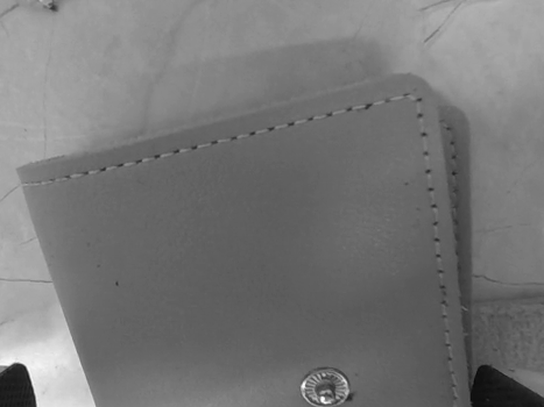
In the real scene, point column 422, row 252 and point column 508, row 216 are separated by 0.9 inches, point to point.
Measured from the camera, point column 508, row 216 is 3.5 inches away.
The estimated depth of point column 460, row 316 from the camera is 3.1 inches.
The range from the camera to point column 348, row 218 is 2.9 inches.
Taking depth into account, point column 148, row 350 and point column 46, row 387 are 1.9 inches apart.
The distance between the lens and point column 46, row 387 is 4.3 inches.
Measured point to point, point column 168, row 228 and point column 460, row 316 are 2.1 inches apart.
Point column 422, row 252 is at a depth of 3.0 inches.
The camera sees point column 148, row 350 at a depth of 3.2 inches.
